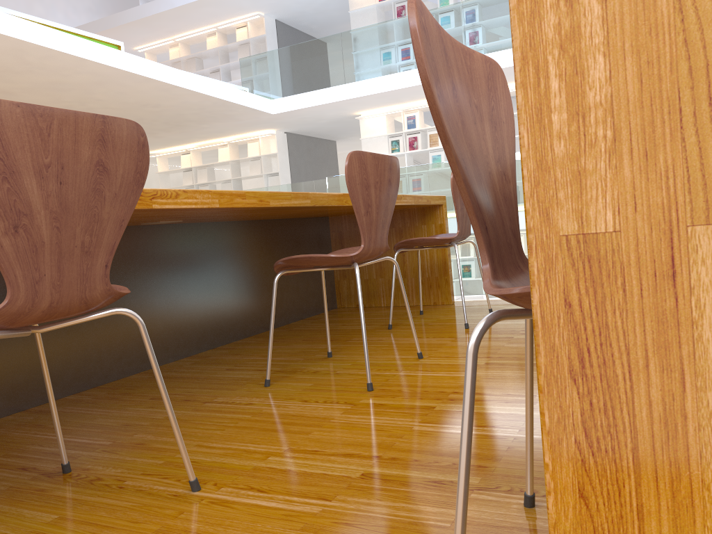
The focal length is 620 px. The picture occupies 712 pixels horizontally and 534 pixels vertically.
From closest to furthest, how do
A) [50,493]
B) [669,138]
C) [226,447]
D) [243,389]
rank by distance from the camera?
[669,138]
[50,493]
[226,447]
[243,389]

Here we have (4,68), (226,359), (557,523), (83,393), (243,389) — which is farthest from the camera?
(4,68)

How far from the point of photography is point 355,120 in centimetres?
1066

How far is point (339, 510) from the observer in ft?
3.38

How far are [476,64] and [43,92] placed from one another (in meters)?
8.29

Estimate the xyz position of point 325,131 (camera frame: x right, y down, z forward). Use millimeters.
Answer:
(-579, -2529, 11532)

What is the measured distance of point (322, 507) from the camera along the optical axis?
1047 mm

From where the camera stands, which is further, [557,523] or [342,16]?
[342,16]

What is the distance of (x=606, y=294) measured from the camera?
0.86ft

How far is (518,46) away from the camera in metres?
0.27

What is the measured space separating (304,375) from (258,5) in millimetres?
9655

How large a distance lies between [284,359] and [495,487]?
1382 millimetres

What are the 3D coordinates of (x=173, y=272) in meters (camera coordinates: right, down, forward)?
(-0.75, 0.02, 2.52)

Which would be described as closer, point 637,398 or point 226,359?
point 637,398

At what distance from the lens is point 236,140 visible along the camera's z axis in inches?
436

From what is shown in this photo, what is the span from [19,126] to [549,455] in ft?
2.89

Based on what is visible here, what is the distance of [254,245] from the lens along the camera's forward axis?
3032 millimetres

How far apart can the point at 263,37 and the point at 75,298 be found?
10.7m

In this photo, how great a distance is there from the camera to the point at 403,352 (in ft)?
7.40

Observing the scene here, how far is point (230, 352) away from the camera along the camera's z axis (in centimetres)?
259

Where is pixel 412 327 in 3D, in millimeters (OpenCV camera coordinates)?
(194, 209, 2116)

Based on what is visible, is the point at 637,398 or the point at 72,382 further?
the point at 72,382

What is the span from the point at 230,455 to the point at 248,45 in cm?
1077
